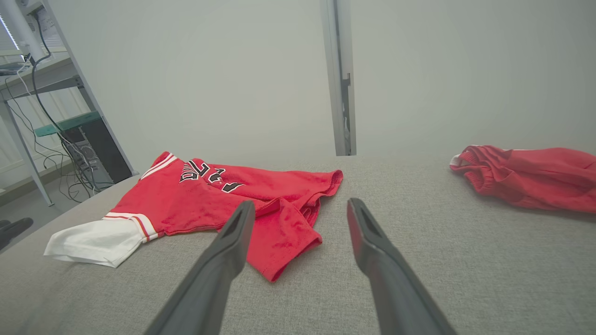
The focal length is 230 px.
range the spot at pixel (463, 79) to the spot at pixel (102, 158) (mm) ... 2046
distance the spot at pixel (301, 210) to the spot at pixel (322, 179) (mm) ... 73
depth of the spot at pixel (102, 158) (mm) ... 1563
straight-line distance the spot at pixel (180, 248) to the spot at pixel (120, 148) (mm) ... 1001
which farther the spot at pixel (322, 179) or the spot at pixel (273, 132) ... spot at pixel (273, 132)
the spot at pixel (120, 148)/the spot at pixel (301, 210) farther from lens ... spot at pixel (120, 148)
